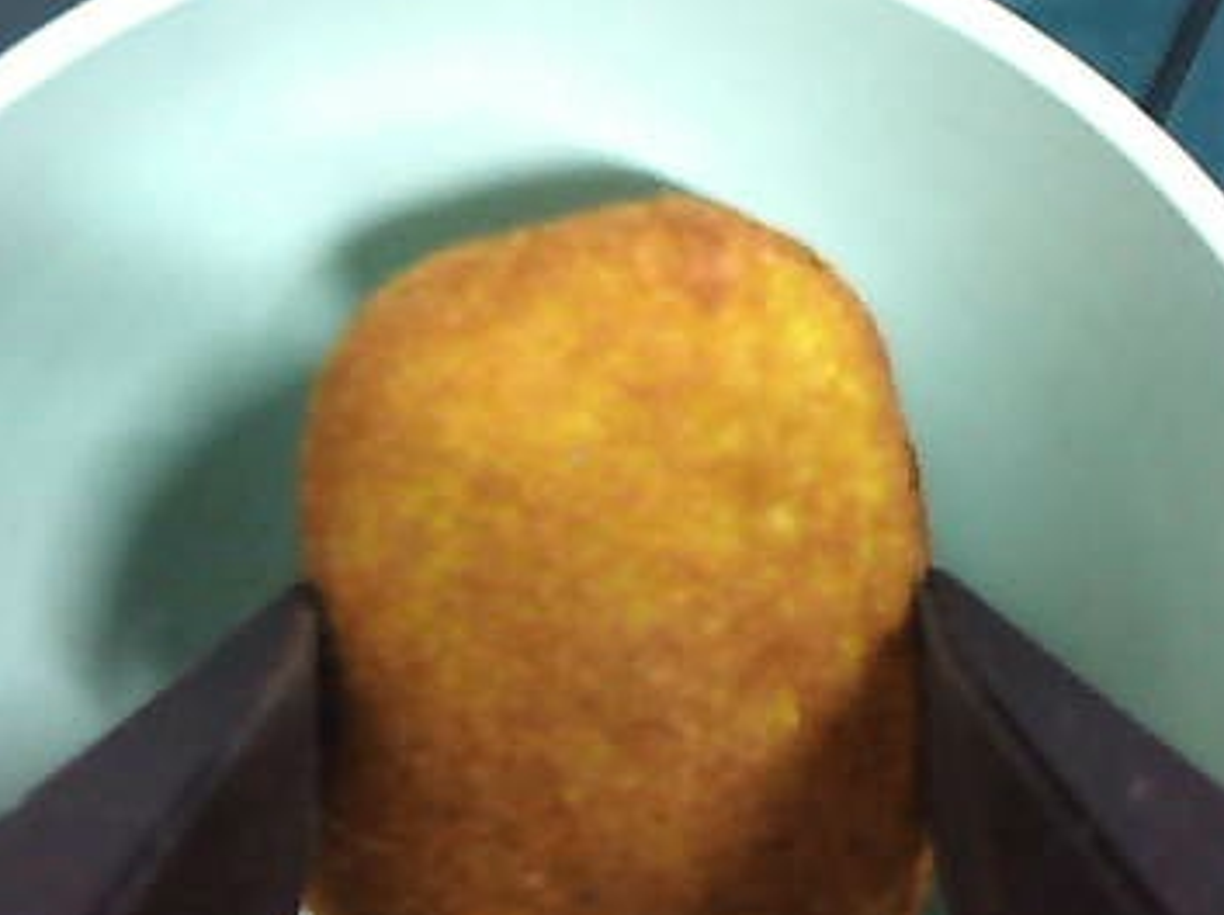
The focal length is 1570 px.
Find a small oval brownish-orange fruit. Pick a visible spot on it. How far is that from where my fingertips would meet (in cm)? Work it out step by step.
Where the fingertips would meet: at (638, 626), depth ≈ 12.3 cm
Small oval brownish-orange fruit: at (612, 504), depth ≈ 11.2 cm
Ahead = object depth - fingertip depth = 11.2 - 12.3 = -1.1 cm
Right of the fingertips ≈ -0.2 cm
Down from the fingertips ≈ -1.1 cm
Straight-line distance = √(ahead² + right² + down²) = √((-1.1)² + (-0.2)² + (-1.1)²) = 1.6 cm
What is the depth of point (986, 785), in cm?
10.0
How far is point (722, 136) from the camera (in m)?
0.136
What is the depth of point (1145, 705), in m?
0.128
